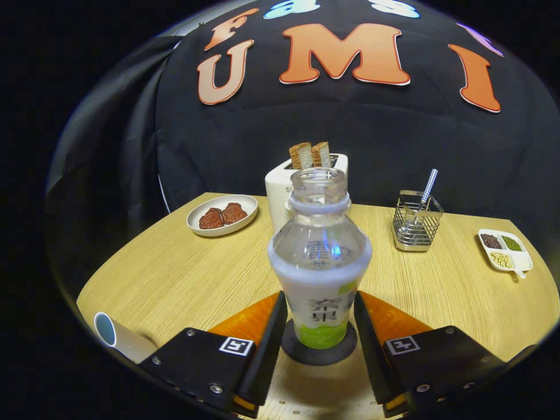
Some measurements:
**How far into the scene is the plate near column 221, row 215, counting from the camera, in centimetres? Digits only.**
48.3

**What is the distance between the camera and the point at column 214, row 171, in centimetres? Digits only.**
76.3

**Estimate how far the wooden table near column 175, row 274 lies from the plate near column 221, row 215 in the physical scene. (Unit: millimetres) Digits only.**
218

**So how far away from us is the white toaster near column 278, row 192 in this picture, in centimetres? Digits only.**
25.9

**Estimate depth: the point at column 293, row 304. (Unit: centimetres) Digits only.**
10.8

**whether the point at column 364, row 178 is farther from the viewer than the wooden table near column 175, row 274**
yes

